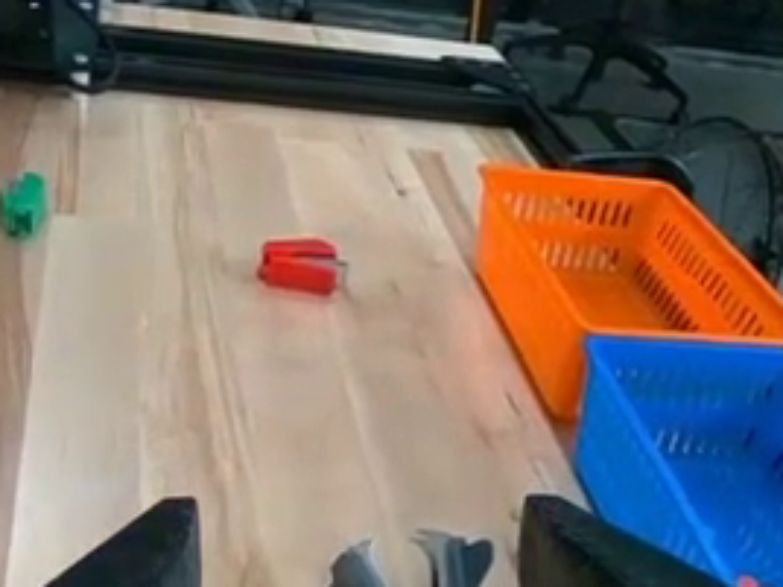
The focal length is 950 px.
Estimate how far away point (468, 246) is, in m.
0.541
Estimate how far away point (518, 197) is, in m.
0.500
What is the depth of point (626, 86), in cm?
345.7
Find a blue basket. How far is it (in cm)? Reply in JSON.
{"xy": [749, 462], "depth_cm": 41.0}
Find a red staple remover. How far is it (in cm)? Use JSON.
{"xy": [302, 267], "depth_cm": 46.9}
